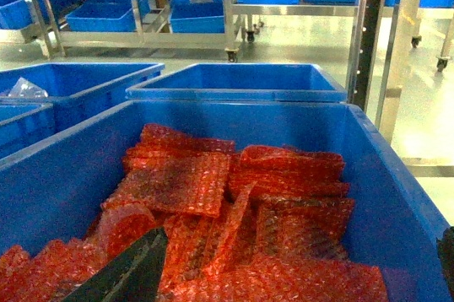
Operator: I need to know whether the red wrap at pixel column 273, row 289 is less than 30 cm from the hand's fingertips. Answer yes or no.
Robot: yes
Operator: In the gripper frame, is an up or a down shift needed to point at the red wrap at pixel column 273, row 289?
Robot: down
